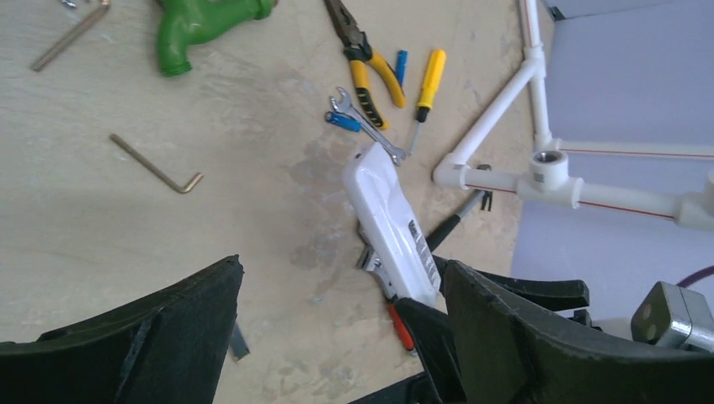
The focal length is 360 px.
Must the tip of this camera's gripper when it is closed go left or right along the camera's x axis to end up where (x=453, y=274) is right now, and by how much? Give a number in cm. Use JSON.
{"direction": "right", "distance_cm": 4.1}

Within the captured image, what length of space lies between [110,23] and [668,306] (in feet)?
1.225

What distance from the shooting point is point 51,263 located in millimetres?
217

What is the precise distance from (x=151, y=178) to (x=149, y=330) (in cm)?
20.5

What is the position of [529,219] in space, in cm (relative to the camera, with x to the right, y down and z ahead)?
(37.8, 3.2, 81.8)

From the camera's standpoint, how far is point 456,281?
12.7 centimetres

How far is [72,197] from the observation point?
22.0 cm

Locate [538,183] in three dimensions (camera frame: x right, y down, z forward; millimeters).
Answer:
(191, -23, 391)

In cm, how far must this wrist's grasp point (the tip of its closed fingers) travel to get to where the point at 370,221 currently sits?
7.9

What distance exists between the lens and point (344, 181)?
0.217 metres

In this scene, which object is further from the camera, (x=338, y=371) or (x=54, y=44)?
(x=338, y=371)

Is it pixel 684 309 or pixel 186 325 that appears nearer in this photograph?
pixel 186 325

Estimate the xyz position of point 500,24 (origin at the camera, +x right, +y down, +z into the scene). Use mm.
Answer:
(229, -300, 596)

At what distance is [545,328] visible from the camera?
0.080 m

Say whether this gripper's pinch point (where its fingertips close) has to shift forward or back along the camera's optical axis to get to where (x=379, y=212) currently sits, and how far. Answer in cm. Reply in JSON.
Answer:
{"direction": "forward", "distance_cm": 7.5}

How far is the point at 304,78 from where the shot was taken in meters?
0.331

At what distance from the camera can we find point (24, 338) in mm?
213

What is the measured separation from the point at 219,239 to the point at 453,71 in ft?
1.290

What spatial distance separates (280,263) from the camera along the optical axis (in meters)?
0.342

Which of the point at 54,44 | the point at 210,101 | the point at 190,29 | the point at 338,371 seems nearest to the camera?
the point at 54,44

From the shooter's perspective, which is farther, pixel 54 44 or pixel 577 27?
pixel 577 27

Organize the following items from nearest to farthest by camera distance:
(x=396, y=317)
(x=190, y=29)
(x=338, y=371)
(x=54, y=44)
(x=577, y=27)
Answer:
(x=54, y=44)
(x=190, y=29)
(x=338, y=371)
(x=396, y=317)
(x=577, y=27)

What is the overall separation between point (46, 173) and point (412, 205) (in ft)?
1.231

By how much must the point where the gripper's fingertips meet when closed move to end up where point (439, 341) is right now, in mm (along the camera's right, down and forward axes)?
(61, 69, 98)

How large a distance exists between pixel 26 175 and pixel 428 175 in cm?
41.1

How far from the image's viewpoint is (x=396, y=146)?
0.443 meters

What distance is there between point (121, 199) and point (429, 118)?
1.213 feet
